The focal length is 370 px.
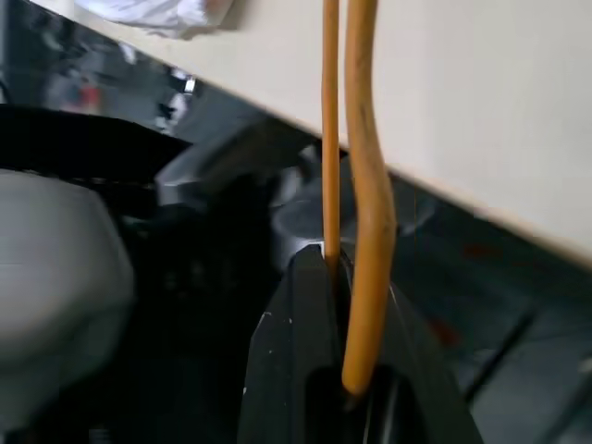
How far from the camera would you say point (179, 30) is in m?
0.225

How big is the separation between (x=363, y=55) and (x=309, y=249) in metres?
0.044

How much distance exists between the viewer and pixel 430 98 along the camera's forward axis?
11.9 cm

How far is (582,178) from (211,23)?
19.3 centimetres

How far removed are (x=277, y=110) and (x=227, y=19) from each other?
0.221 feet

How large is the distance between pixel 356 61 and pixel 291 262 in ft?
0.141

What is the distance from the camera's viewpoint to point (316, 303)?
0.223ft

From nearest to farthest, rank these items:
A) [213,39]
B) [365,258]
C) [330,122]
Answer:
[365,258] < [330,122] < [213,39]

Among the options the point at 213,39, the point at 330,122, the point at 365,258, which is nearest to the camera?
the point at 365,258

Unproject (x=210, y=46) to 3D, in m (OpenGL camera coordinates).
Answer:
(-0.047, 0.100, -0.207)

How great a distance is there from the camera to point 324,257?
0.085 m

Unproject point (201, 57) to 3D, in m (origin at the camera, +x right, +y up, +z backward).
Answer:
(-0.054, 0.097, -0.214)

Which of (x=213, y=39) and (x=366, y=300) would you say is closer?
(x=366, y=300)

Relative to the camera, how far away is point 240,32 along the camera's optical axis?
0.190m

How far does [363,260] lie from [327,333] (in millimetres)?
16

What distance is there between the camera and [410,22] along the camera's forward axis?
0.122 meters

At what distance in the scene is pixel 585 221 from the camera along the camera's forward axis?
0.093 metres

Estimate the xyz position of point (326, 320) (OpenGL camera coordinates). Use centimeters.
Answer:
(0.6, -1.8, -6.4)

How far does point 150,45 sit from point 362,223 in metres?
0.262

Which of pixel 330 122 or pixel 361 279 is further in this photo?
pixel 330 122

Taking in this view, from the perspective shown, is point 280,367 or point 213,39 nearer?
point 280,367

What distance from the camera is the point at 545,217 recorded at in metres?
0.100

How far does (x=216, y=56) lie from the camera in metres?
0.204
